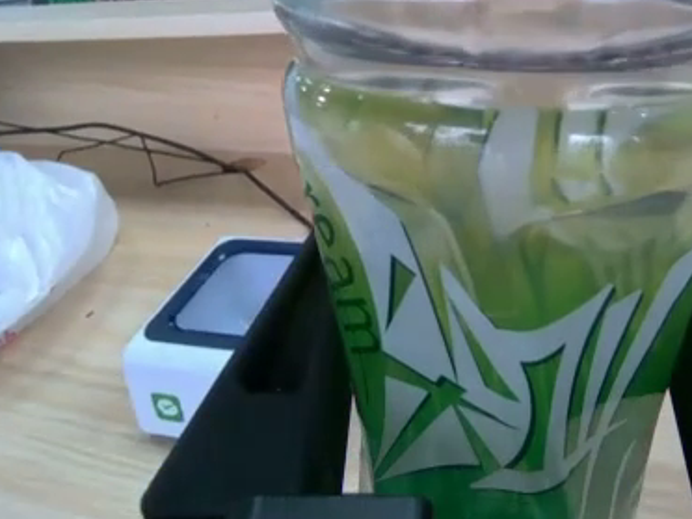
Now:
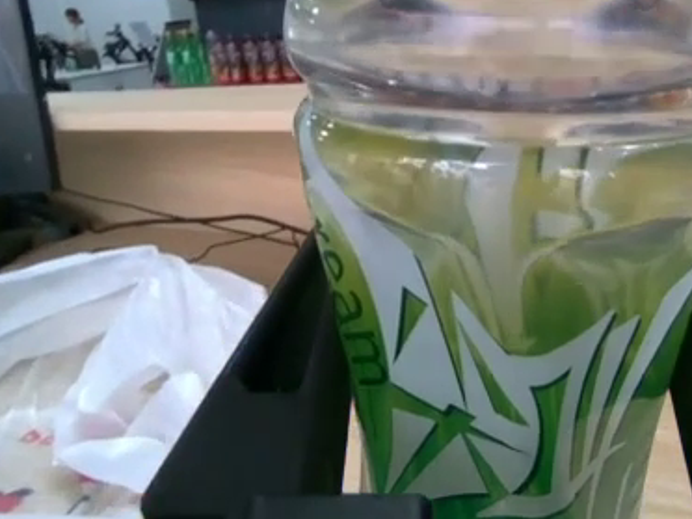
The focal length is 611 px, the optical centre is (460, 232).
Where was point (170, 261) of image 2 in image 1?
[7, 156]
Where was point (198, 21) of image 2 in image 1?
out of view
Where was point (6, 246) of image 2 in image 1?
out of view
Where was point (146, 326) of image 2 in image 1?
out of view
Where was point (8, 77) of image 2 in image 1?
out of view
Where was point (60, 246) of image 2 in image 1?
out of view
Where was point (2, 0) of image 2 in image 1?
out of view
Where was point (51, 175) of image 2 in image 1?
out of view
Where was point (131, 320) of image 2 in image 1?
out of view
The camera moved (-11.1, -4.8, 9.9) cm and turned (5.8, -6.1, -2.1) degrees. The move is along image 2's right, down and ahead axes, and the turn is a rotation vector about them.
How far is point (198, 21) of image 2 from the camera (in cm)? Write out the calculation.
Same point in image 1: out of view, so can't triangulate
Estimated depth ≈ 235.8 cm
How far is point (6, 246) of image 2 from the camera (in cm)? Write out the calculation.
Same point in image 1: out of view, so can't triangulate
Estimated depth ≈ 74.0 cm
